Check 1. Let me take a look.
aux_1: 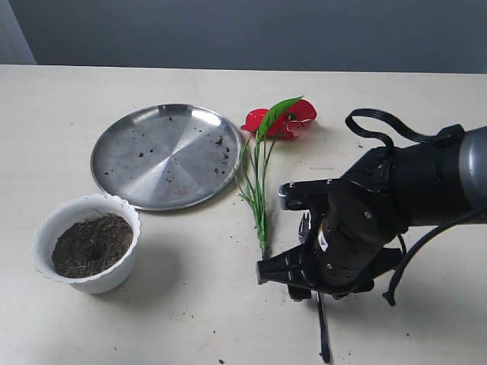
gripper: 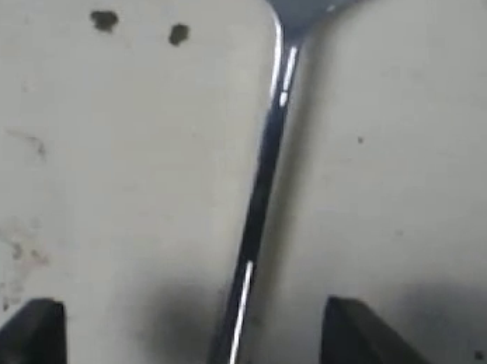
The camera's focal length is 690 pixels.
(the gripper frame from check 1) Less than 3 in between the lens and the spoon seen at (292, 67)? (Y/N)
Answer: N
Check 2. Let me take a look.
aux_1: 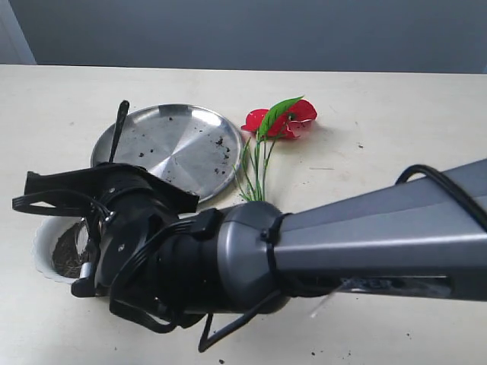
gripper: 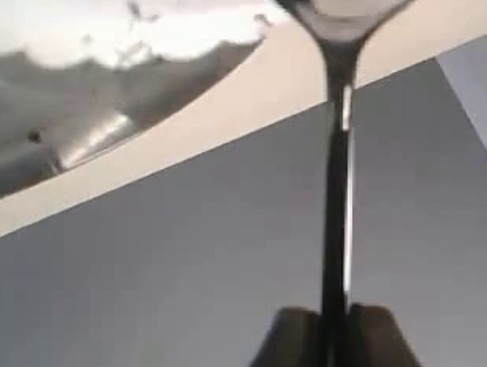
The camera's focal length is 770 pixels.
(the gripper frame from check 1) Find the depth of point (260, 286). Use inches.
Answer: ~5.4 in
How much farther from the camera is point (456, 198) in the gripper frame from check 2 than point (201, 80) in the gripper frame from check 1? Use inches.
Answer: 34.5 in
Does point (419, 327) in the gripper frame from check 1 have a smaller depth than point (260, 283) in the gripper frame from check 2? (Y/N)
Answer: Y
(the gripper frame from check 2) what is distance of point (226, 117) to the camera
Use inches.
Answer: ~21.0 in
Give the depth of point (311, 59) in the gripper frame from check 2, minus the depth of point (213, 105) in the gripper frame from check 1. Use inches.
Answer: 14.4 in
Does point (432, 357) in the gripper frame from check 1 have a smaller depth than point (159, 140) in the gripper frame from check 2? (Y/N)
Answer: Y
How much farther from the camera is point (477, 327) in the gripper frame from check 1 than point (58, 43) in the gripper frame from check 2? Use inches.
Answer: 0.8 in
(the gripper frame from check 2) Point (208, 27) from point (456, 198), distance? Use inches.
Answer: ~35.9 in
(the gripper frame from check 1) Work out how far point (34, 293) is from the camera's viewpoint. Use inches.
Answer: ~5.4 in
